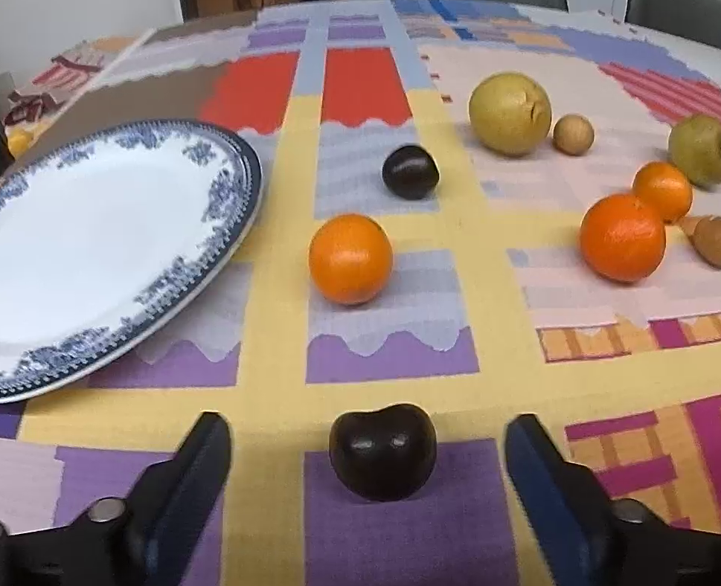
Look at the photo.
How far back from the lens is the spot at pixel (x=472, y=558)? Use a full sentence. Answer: From the viewpoint of this photo, the spot at pixel (x=472, y=558) is 11.1 centimeters away.
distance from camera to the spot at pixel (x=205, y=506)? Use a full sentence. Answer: The estimated depth of the spot at pixel (x=205, y=506) from the camera is 8.9 centimeters.
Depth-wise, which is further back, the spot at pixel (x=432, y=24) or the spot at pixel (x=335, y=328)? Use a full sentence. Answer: Of the spot at pixel (x=432, y=24) and the spot at pixel (x=335, y=328), the more remote from the camera is the spot at pixel (x=432, y=24).
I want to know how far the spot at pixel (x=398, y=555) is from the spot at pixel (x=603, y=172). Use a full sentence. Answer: The spot at pixel (x=398, y=555) and the spot at pixel (x=603, y=172) are 23.6 centimeters apart.
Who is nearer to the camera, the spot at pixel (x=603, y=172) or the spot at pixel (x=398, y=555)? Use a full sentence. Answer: Comparing the spot at pixel (x=603, y=172) with the spot at pixel (x=398, y=555), the nearer to the camera is the spot at pixel (x=398, y=555).
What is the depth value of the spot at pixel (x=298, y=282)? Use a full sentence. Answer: The camera is separated from the spot at pixel (x=298, y=282) by 18.5 centimeters.
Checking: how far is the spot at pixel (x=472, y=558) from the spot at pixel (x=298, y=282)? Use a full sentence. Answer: Measured in 3D, the distance from the spot at pixel (x=472, y=558) to the spot at pixel (x=298, y=282) is 12.2 centimeters.
